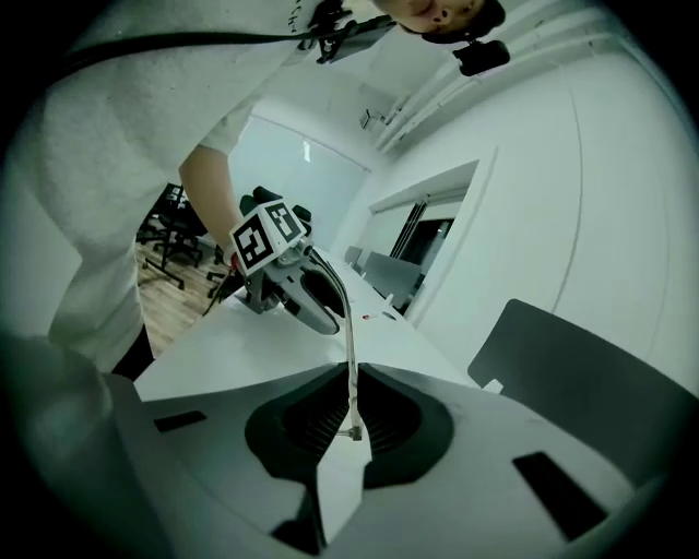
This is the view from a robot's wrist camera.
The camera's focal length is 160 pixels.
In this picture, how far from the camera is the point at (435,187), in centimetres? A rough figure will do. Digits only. 127
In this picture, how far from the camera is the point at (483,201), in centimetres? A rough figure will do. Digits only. 66
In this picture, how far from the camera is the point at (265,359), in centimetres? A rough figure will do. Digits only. 18
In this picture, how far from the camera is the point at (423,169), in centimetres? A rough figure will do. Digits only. 144
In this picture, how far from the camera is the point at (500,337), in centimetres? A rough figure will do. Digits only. 32
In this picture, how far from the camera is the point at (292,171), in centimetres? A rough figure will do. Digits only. 242
